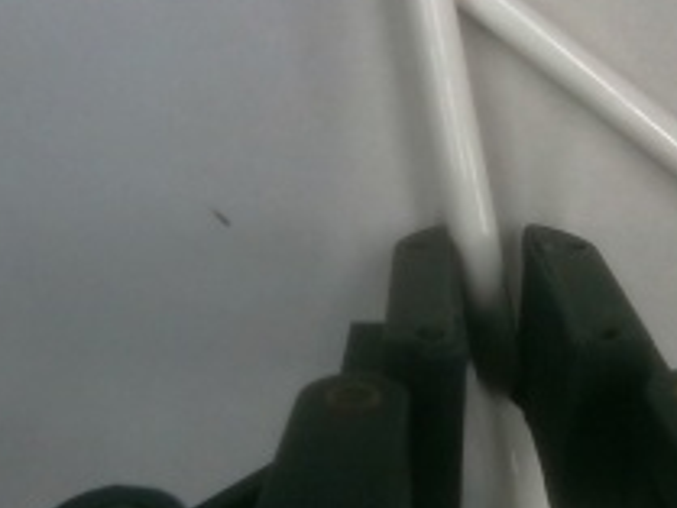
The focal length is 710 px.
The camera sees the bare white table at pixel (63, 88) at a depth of 10.7 cm.
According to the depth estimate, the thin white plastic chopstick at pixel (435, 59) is 10.2 cm from the camera.
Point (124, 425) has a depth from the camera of 11.9 cm.
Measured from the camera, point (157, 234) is 11.1 cm away.
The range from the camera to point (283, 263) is 11.1 cm.
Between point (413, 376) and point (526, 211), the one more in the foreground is point (413, 376).
